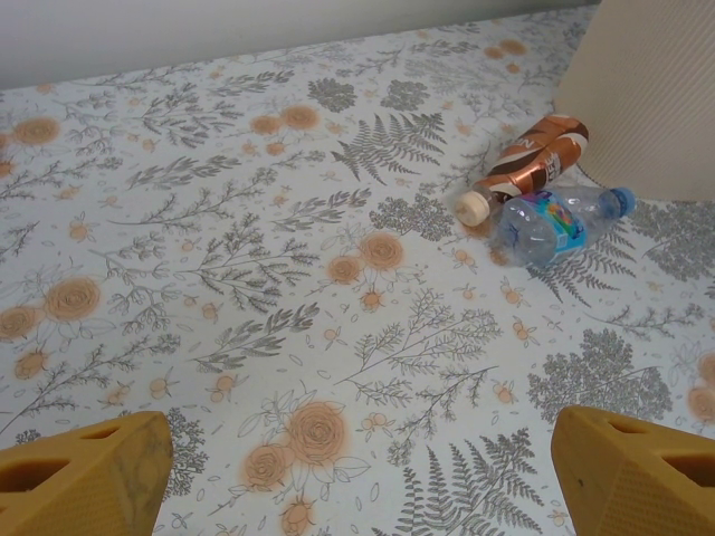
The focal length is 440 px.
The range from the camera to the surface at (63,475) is 6.6 cm.
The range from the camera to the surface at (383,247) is 41.7 cm.
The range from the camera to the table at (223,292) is 37.0 cm.
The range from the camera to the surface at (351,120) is 50.5 cm.
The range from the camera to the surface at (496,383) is 36.1 cm.
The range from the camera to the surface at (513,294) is 41.0 cm.
